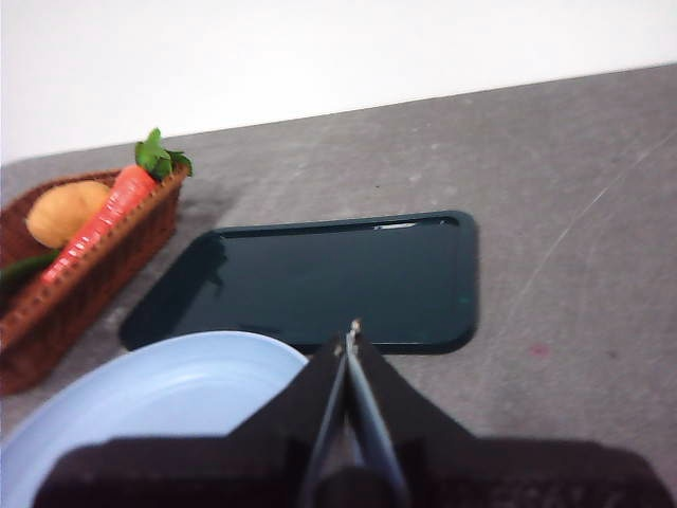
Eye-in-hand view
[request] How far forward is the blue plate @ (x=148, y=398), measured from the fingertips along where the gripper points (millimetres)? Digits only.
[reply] 143
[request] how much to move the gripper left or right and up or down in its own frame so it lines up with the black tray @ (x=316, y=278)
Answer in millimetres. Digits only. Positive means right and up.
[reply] [-24, -81]
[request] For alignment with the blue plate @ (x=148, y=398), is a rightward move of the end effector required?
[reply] No.
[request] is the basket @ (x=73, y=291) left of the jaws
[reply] Yes.
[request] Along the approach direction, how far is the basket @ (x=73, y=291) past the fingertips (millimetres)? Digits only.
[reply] 213
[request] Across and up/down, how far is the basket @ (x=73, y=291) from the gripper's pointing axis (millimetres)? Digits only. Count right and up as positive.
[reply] [-200, -81]
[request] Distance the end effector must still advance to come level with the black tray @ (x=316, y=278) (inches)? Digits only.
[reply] 9.2
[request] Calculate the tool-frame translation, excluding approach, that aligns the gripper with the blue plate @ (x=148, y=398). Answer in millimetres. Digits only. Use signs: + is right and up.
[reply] [-125, -122]
